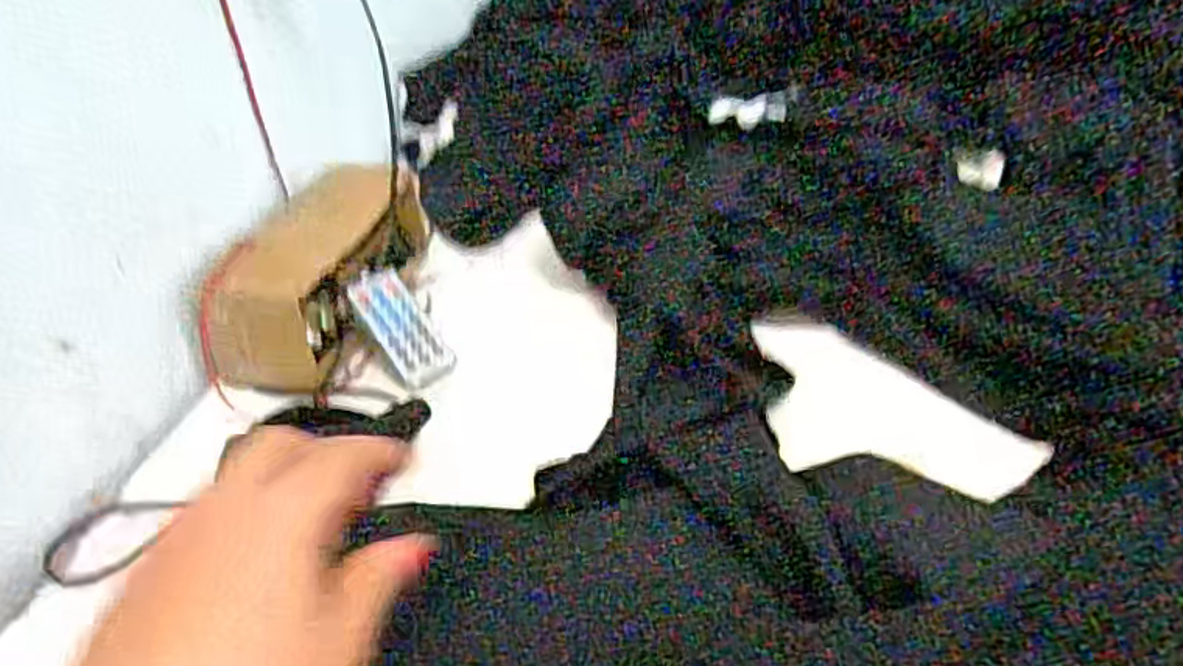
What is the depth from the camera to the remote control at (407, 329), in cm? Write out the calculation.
Opposite edges: (362, 272), (436, 381)
Real size across the line of sight ≈ 8.8 cm
Size in pixels = √((436 − 362)² + (381 − 272)²) = 132 px
Focal length ≈ 880 px
Depth = focal length × real size / size in pixels = 880 × 8.8 / 132 = 58.7 cm
